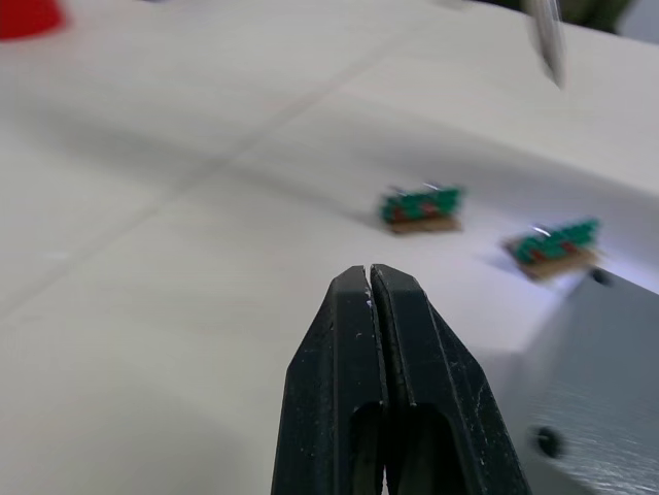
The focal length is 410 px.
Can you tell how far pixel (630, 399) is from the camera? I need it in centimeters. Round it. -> That's 11 centimeters.
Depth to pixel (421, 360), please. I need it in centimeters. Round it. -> Looks like 6 centimeters.
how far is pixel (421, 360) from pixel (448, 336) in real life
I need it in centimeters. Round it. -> The distance is about 1 centimeter.
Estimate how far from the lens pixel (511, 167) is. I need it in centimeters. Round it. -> I'd estimate 30 centimeters.
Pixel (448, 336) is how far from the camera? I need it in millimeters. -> Looks like 69 millimeters.
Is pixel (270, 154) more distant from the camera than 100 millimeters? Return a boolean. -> true
